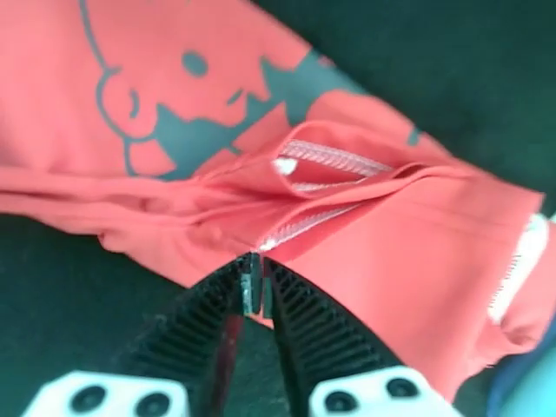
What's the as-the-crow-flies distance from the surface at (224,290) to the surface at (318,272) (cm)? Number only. 6.1
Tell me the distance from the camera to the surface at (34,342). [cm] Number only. 20.0
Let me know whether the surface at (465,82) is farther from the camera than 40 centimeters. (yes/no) no
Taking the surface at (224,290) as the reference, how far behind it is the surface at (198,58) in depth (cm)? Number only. 4.1
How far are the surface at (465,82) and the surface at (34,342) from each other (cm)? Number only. 23.7
